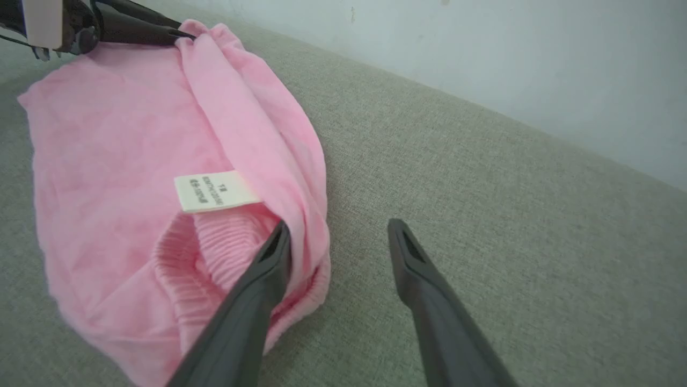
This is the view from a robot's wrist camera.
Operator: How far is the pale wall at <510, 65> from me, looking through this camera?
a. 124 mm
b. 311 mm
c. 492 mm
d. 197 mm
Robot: b
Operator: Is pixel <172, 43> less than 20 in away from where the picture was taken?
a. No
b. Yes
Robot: b
